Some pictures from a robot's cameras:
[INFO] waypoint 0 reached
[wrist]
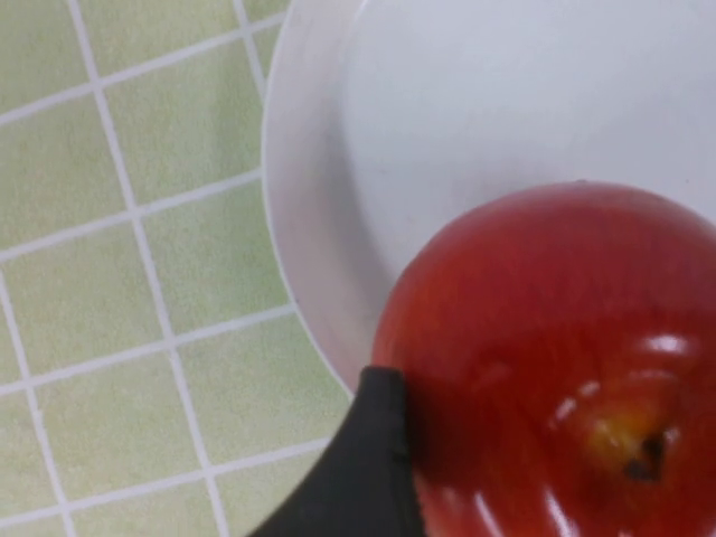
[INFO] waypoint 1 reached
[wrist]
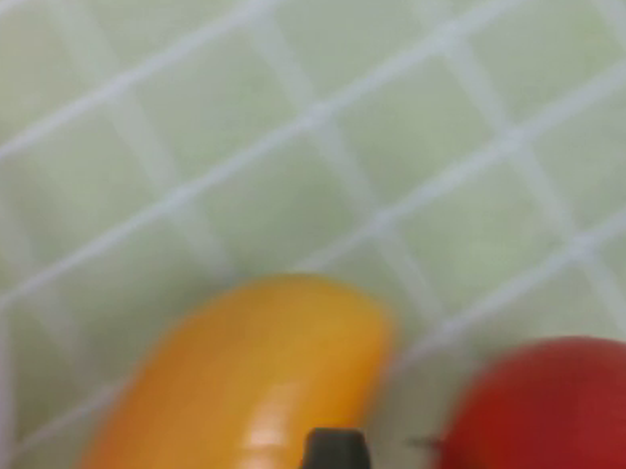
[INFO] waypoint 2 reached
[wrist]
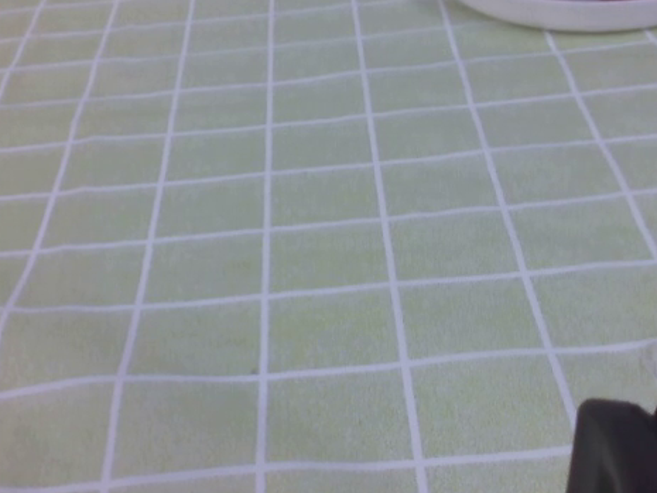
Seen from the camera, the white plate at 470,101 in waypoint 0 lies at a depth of 18.8 centimetres.
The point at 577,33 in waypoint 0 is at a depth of 18.2 centimetres.
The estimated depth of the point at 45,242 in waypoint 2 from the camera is 35.7 centimetres.
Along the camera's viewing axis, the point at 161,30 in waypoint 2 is 50.0 centimetres out.
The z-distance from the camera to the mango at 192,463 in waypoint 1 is 23.5 centimetres.
